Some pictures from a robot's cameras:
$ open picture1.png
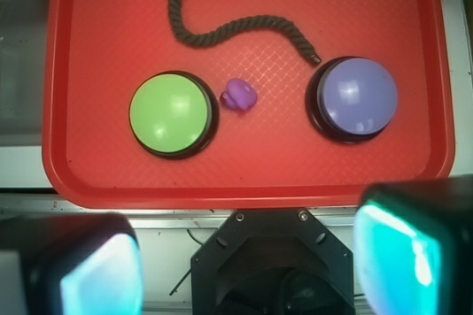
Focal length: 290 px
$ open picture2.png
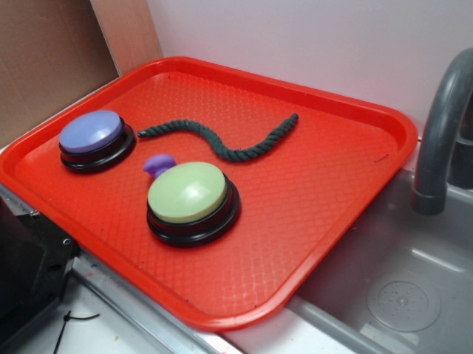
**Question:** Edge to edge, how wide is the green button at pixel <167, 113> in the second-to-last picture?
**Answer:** 74 mm

